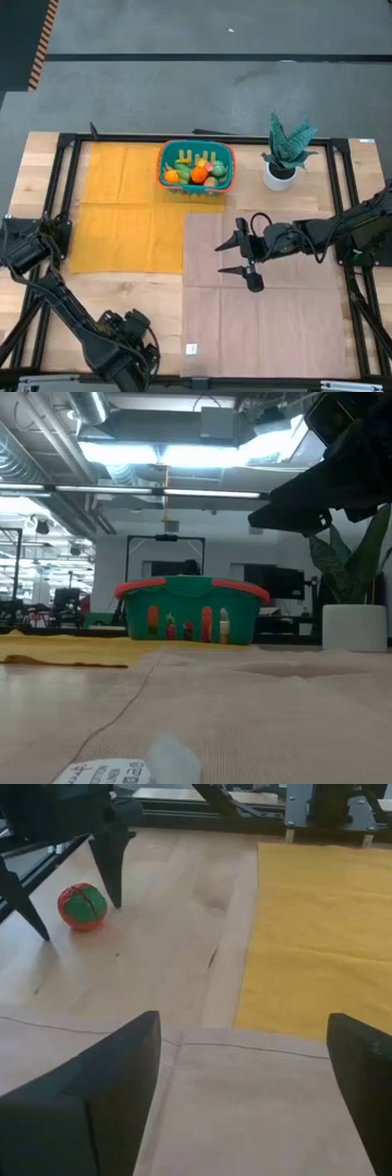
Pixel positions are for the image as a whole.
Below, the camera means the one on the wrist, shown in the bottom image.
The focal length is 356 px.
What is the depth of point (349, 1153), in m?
0.205
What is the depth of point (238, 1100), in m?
0.229
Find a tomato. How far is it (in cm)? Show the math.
Pixel: (83, 907)
Edge pixels: (66, 890), (99, 923)
Apparent size = √((99 - 66)² + (923 - 890)²) = 47 px
Actual size ≈ 4.2 cm
Depth = focal length × actual size / apparent size = 356 × 4.2 / 47 = 31.8 cm
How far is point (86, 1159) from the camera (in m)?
0.061
